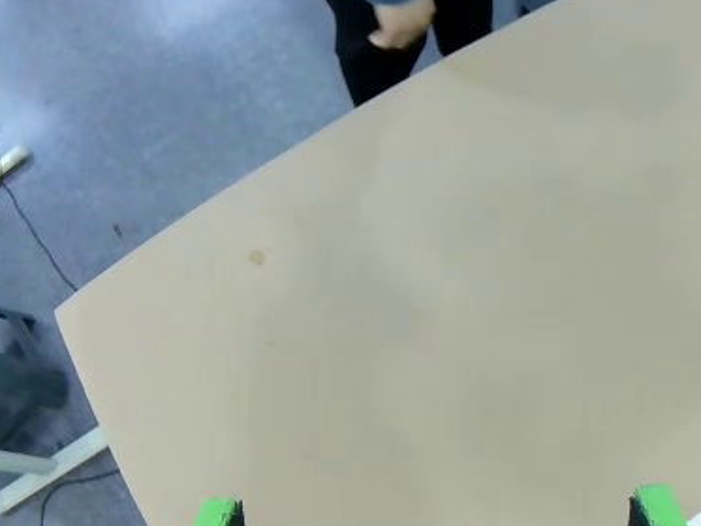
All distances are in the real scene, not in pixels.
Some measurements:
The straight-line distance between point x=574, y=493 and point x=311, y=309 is 34 centimetres.
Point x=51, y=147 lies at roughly 205 centimetres from the camera.
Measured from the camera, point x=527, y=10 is 185 centimetres away.
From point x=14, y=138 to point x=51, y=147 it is 19 centimetres.
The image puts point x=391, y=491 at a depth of 66 centimetres.
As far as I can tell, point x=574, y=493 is 62 centimetres from the camera.
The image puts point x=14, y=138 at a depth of 210 centimetres.
